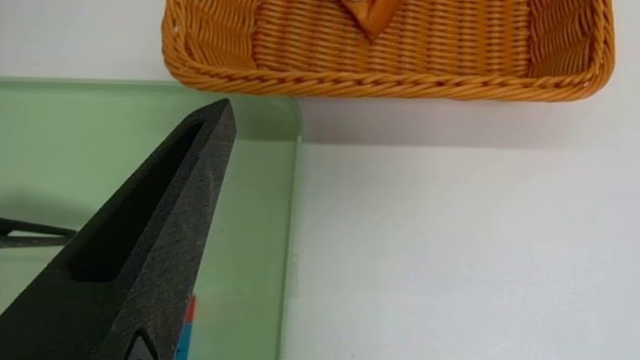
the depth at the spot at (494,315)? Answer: About 37.8 cm
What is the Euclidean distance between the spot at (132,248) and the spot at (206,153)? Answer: About 2.2 cm
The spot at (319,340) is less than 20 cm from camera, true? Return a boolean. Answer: False
